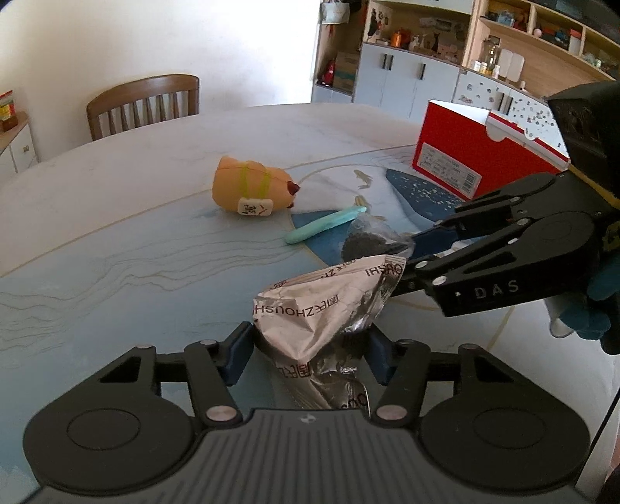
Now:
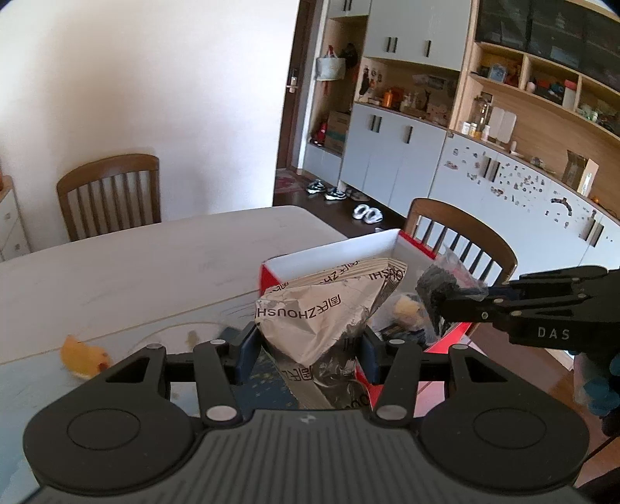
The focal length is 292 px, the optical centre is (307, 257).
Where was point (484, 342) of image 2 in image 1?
hidden
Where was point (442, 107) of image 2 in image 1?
[453, 47]
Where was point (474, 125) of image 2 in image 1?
[484, 64]
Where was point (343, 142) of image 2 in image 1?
[354, 80]
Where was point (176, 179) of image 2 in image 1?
[212, 102]
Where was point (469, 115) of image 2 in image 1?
[479, 55]
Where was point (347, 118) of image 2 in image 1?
[357, 58]
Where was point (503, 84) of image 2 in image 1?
[512, 28]
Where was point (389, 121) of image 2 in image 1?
[401, 59]
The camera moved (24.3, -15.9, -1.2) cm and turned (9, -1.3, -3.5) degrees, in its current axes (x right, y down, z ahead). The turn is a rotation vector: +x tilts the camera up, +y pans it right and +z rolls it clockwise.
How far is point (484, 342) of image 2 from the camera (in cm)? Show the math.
Match in image 1: hidden, so can't triangulate
Estimated depth ≈ 149.5 cm
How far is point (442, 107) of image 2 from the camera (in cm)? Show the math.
Match in image 1: (453, 47)
Lens distortion: too large to triangulate
Estimated depth ≈ 190.6 cm
